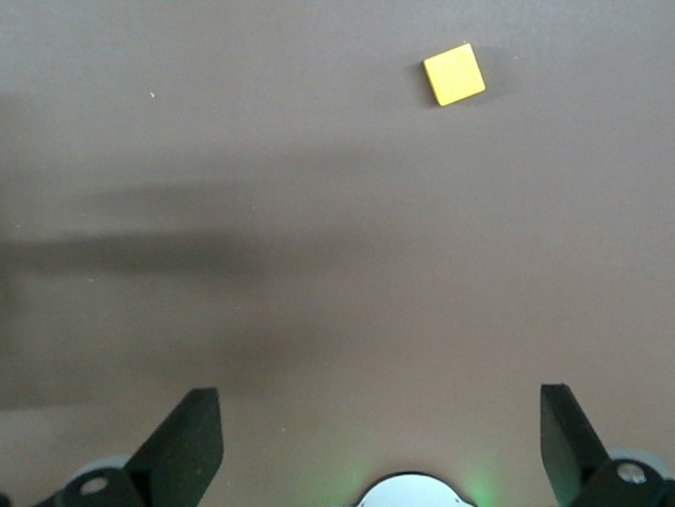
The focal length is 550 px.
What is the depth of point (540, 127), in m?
0.612
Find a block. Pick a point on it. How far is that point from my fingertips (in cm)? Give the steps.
Where the fingertips would meet: pixel (381, 394), depth ≈ 16.4 cm
Block: pixel (454, 75), depth ≈ 55.2 cm
Forward = object depth - fingertip depth = 55.2 - 16.4 = 38.8 cm
Right of the fingertips ≈ 4.9 cm
Down from the fingertips ≈ -18.2 cm
Total distance = sqrt(forward^2 + right^2 + down^2) = sqrt(38.8^2 + 4.9^2 + (-18.2)^2) = 43.1 cm
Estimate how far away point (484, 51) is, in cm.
59.1
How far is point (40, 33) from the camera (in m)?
0.577
